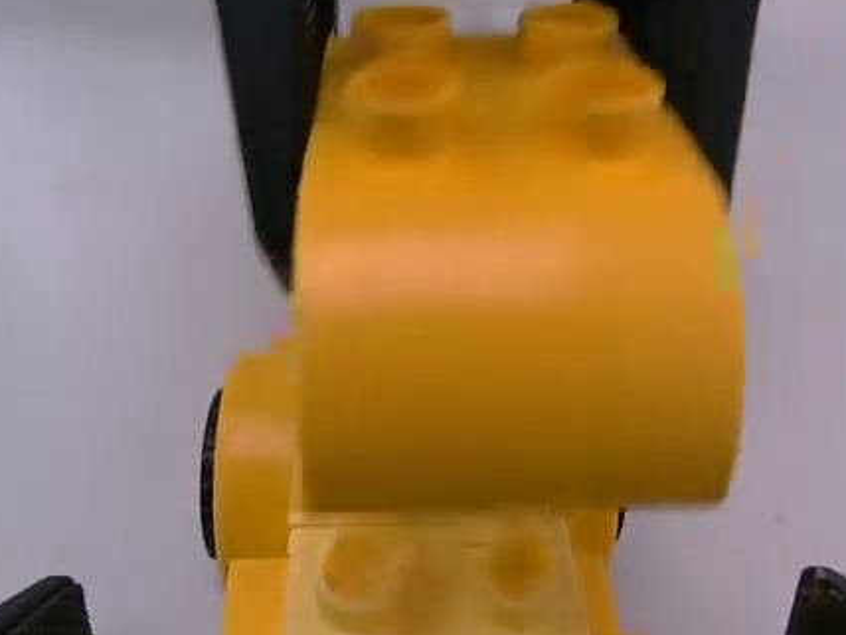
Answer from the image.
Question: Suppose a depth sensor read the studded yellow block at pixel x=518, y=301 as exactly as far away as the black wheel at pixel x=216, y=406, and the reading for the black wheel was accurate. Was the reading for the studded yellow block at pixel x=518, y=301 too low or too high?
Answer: too high

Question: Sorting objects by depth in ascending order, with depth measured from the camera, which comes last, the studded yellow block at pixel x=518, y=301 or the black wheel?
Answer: the black wheel

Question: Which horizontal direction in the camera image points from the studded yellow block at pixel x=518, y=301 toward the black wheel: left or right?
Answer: left

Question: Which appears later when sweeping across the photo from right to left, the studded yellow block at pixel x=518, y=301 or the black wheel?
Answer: the black wheel

